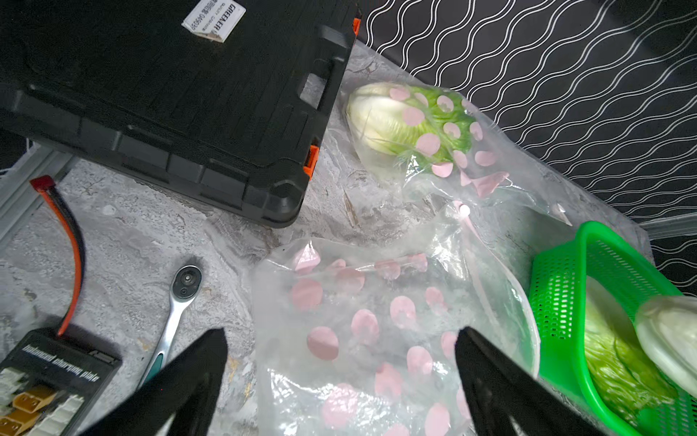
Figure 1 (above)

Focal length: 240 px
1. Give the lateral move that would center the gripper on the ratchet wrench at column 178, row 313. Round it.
16 centimeters left
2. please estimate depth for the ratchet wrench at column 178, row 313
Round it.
23 centimeters
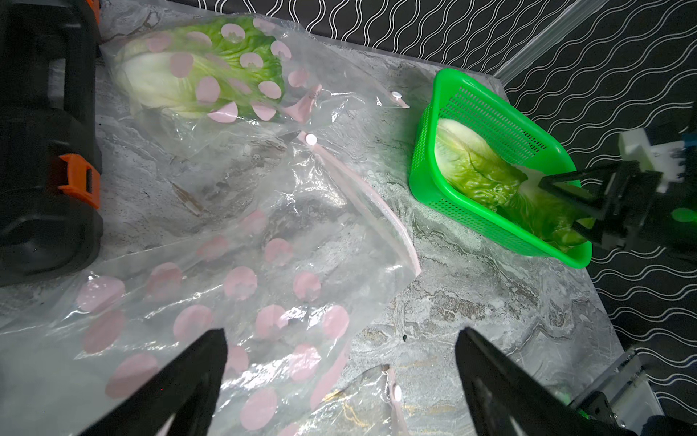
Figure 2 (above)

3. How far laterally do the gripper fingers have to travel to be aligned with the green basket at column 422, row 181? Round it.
13 centimeters right
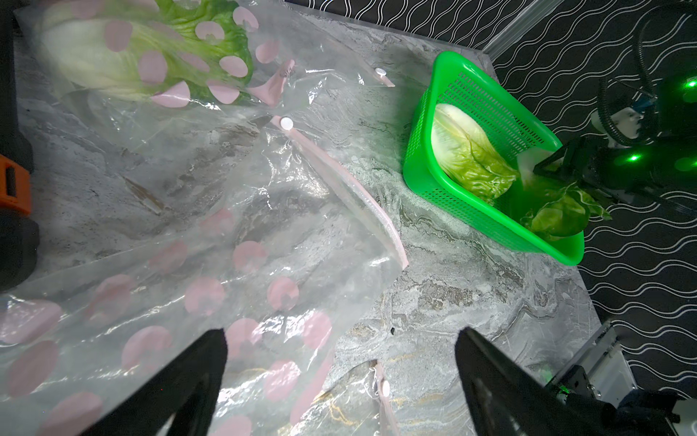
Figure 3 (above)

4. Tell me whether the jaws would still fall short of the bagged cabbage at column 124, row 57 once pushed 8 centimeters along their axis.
yes
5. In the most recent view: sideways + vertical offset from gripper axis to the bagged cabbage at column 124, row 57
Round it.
18 centimeters left, then 10 centimeters up
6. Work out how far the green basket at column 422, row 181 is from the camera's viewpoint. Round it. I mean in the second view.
40 centimeters
